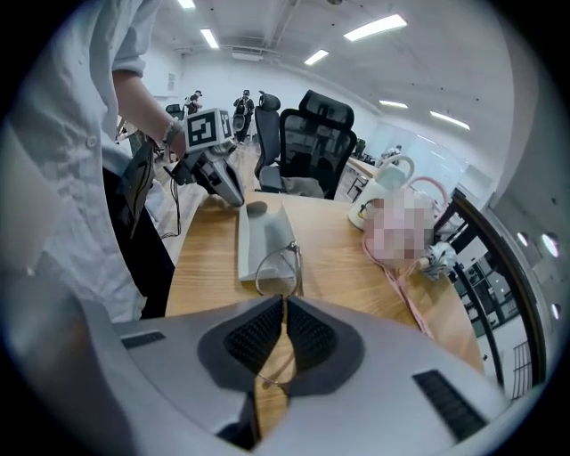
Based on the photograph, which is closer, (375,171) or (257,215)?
(257,215)

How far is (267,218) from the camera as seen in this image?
11.40 inches

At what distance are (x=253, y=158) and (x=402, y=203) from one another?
10.039 feet

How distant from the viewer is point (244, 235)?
8.68 inches

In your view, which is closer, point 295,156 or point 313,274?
point 313,274

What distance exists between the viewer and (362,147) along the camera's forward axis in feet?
13.83

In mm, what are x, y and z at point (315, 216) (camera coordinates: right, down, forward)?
(72, -29, 340)

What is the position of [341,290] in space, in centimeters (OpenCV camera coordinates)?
(9.2, 10.7, 20.8)

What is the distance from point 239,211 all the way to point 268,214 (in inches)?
2.60

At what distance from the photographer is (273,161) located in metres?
1.33

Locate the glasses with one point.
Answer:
[290, 254]

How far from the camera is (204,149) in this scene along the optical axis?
0.610 ft

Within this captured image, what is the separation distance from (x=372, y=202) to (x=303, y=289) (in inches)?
10.44

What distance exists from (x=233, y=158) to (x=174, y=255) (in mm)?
2375

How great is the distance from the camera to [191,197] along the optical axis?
4.625 ft

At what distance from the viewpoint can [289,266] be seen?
0.22 metres

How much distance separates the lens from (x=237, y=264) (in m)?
0.20

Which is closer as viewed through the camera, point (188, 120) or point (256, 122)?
point (188, 120)
